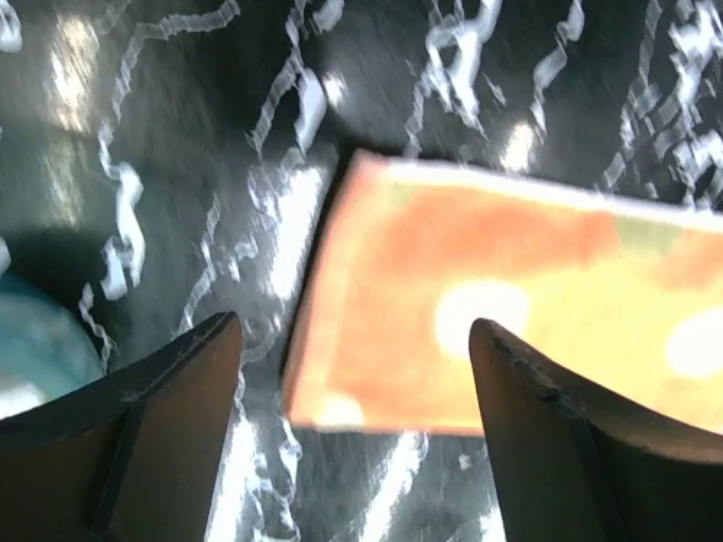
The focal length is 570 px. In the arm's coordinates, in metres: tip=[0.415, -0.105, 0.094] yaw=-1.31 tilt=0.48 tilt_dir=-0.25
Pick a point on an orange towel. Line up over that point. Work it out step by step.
Orange towel: pixel (689, 310)
Spot straight below the gripper: (304, 214)
Error right in the image ≈ 0.196 m
Error up in the image ≈ -0.067 m
Image right, in the arm's axes = (cos(yaw), sin(yaw)) = (cos(-1.31), sin(-1.31)) = (0.258, -0.966)
Image up, in the arm's axes = (-sin(yaw), cos(yaw)) = (0.966, 0.258)
Move = error right × image right + error up × image up = 0.196 × (0.258, -0.966) + (-0.067) × (0.966, 0.258) = (-0.014, -0.207) m
New position = tip + move = (0.415, -0.105) + (-0.014, -0.207) = (0.401, -0.312) m
Distance to move = √((-0.014)² + (-0.207)²) = 0.207 m
Lined up before the move (within 0.02 m)? 0.207 ≥ 0.02, so no
